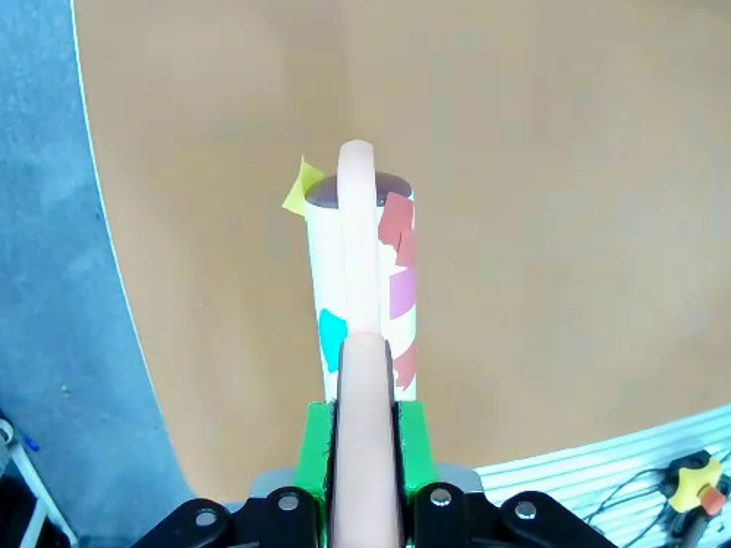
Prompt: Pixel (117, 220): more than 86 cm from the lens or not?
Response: No

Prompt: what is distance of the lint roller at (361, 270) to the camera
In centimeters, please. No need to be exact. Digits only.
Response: 16

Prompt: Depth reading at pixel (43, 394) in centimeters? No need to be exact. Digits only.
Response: 135

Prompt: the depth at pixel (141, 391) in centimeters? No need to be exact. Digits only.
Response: 138

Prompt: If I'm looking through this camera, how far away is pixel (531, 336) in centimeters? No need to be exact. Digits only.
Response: 47

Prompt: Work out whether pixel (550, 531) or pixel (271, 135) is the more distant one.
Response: pixel (271, 135)

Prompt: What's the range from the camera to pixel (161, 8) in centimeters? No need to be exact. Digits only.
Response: 33

